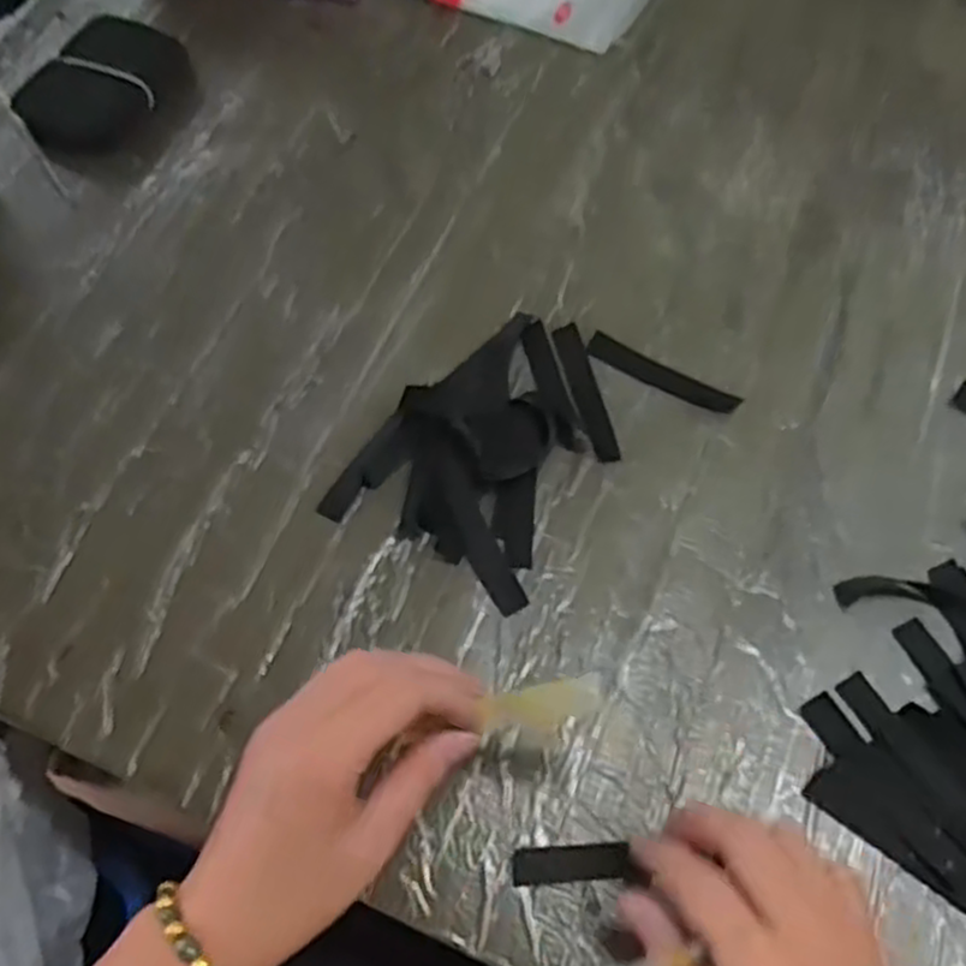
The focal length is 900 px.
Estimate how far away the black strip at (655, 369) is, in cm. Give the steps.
Edge pixels: (588, 341), (734, 410)
True size ≈ 9.0 cm
Size in pixels = sqrt((734 - 588)^2 + (410 - 341)^2) = 161 px
Depth = focal length * true size / size in pixels = 900 * 9.0 / 161 = 50.3 cm
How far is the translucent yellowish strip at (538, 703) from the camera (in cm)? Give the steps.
Edge pixels: (477, 722), (599, 696)
True size ≈ 5.1 cm
Size in pixels = sqrt((599 - 477)^2 + (722 - 696)^2) = 125 px
Depth = focal length * true size / size in pixels = 900 * 5.1 / 125 = 36.7 cm
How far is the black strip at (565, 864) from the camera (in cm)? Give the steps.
Edge pixels: (511, 868), (631, 859)
True size ≈ 5.2 cm
Size in pixels = sqrt((631 - 511)^2 + (868 - 859)^2) = 120 px
Depth = focal length * true size / size in pixels = 900 * 5.2 / 120 = 39.0 cm
